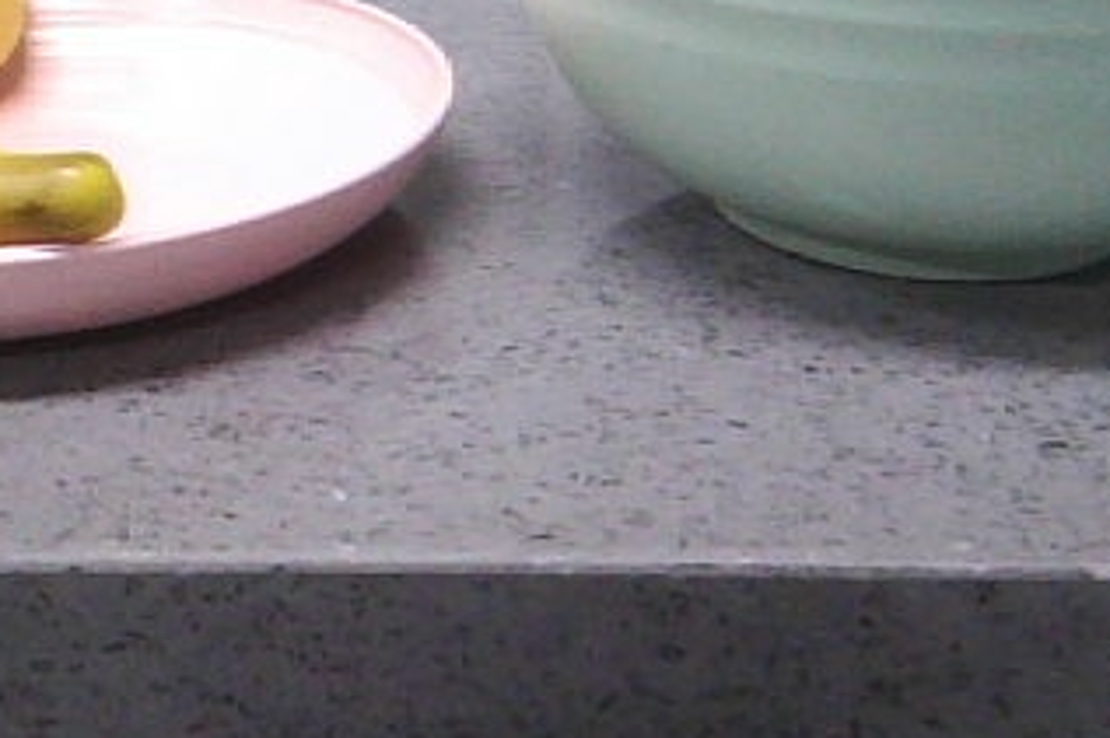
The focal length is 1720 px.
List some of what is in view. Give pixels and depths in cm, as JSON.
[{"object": "pink plate", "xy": [250, 113], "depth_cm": 42.9}]
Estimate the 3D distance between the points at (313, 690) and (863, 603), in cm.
8.3
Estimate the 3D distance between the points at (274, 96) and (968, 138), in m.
0.195
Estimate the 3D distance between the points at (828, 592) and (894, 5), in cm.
9.3
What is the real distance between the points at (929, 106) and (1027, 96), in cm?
1.5
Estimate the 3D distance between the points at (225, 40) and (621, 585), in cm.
23.7
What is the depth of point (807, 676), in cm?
25.8
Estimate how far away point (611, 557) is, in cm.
25.2
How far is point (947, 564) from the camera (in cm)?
25.2
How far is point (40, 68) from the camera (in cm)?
45.0
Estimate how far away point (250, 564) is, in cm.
25.3
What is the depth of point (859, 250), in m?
0.339
